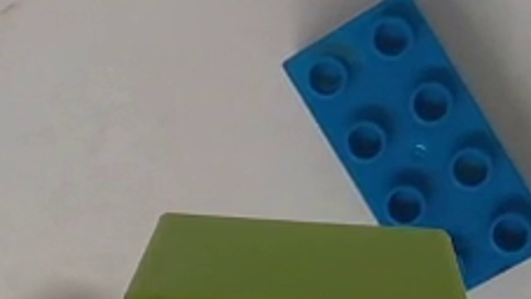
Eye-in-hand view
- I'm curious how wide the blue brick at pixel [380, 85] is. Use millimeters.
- I'd estimate 32 millimeters.
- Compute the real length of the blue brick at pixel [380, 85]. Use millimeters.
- It's about 63 millimeters long.
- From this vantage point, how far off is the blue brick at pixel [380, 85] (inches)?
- I'd say 7.8 inches.
